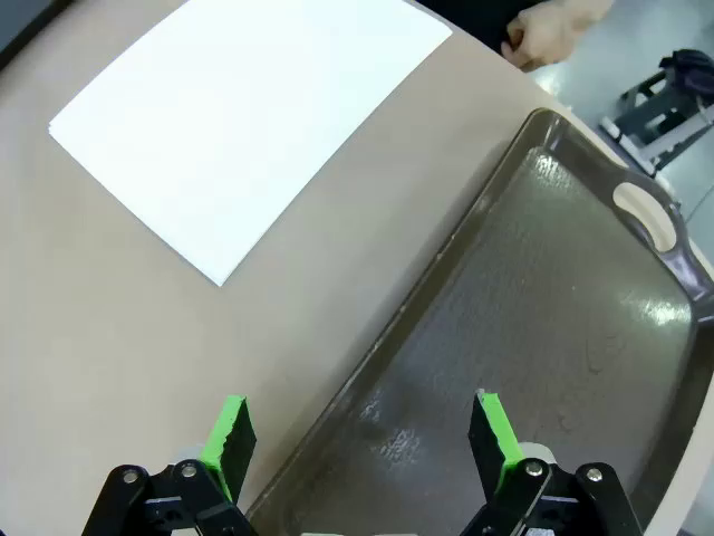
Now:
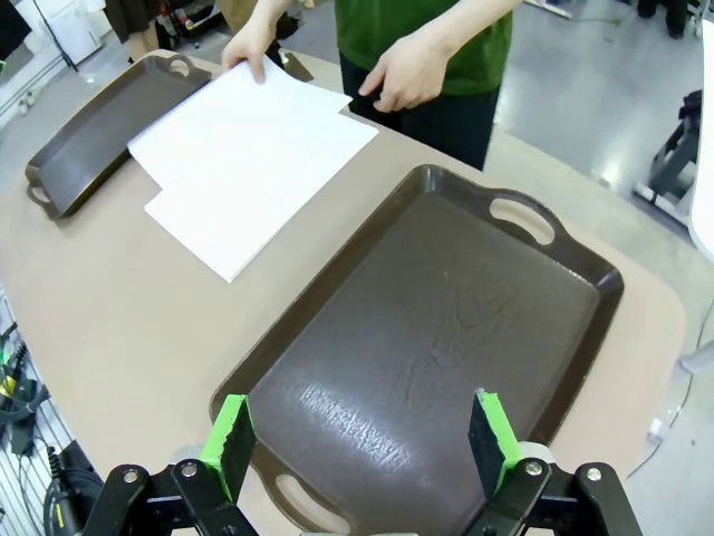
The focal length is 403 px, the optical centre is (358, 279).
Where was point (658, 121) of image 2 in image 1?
[631, 60]
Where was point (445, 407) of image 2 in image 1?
hidden
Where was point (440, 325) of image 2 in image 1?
[564, 368]
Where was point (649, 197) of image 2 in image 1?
[616, 134]
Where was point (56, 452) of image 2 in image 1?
out of view
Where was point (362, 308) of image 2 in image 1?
[465, 344]
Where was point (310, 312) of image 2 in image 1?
[388, 354]
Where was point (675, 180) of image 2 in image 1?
[644, 126]
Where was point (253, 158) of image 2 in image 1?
[242, 37]
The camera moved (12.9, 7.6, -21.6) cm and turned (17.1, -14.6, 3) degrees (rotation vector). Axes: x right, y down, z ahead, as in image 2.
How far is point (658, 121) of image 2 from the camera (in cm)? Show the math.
Same point in image 1: (631, 60)
Lens distortion: too large to triangulate
Depth by eye ~ 163.9 cm
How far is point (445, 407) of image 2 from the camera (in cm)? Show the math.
Same point in image 1: hidden, so can't triangulate
Depth by eye ~ 36.4 cm
